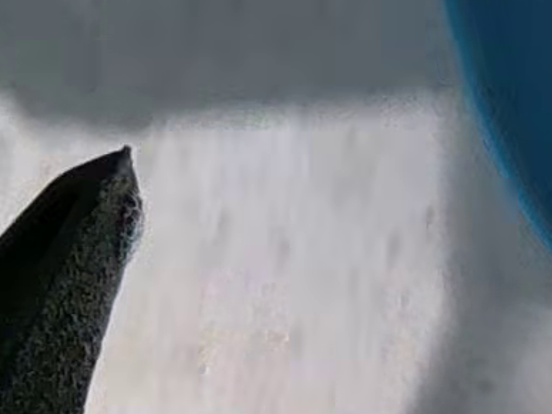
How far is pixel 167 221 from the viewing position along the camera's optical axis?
13.8 centimetres

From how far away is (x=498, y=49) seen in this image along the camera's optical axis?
11.8 centimetres

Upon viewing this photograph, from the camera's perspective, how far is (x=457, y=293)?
143 mm

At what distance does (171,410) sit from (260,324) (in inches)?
0.86

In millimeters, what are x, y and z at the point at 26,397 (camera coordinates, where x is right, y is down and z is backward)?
(-22, 17, -86)

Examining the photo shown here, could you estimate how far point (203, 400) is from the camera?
0.497 feet

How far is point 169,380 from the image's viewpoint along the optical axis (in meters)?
0.148

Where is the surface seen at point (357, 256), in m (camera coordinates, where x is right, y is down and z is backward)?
(0.013, 0.008, -0.141)

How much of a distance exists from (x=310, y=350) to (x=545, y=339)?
3.9 centimetres

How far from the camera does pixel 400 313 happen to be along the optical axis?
0.144m

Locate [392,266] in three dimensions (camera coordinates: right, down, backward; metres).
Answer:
(0.018, 0.009, -0.141)

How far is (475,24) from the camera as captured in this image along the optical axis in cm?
11.4

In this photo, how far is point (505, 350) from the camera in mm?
150

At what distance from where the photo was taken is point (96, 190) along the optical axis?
107 mm
